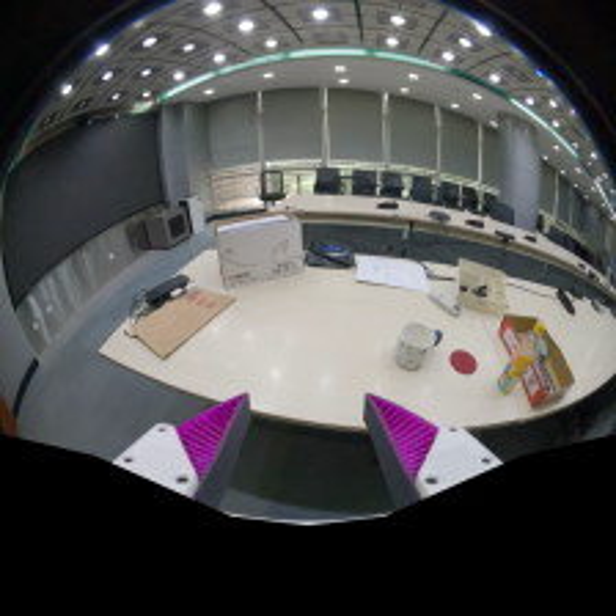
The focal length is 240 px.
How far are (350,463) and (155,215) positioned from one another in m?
4.272

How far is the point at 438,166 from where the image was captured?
4359 mm

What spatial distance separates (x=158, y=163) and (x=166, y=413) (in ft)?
13.939

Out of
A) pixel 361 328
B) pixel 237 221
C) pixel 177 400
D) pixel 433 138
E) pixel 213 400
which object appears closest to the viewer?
pixel 213 400

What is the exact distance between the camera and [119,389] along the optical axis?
1282mm

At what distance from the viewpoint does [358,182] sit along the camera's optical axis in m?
4.074

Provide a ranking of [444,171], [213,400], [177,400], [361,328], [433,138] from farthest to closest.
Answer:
[444,171], [433,138], [177,400], [361,328], [213,400]

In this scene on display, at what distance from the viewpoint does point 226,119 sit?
3907 mm

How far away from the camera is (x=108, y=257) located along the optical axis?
2.620 meters

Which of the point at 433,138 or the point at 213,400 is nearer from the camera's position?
the point at 213,400

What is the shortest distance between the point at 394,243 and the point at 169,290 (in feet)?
8.950

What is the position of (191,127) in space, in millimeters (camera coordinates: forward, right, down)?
(3331, -2363, -3616)

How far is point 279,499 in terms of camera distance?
853mm

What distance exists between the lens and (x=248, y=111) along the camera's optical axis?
383.7 cm

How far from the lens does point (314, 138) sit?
4.289 metres

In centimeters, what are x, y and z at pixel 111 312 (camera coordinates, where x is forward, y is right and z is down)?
(207.3, -228.8, 5.6)

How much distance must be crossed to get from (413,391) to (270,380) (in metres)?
0.336

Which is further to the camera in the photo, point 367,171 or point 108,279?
point 367,171

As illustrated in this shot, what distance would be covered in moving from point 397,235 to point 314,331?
8.688 ft

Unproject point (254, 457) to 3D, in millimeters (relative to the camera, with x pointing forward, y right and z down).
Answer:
(1043, -279, 778)

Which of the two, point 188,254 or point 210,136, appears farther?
point 210,136

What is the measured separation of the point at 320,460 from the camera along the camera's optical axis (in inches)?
40.66

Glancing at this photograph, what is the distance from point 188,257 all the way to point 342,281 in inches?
118.03
